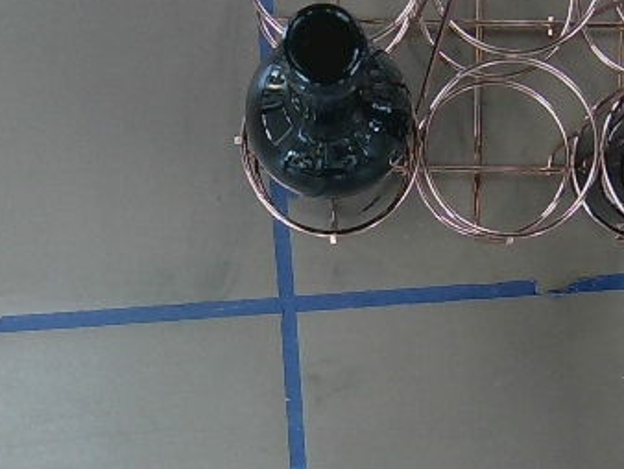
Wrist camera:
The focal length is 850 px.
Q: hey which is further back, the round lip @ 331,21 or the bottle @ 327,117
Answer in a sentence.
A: The bottle sits farther back.
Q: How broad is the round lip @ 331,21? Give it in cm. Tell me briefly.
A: About 2.5 centimetres across.
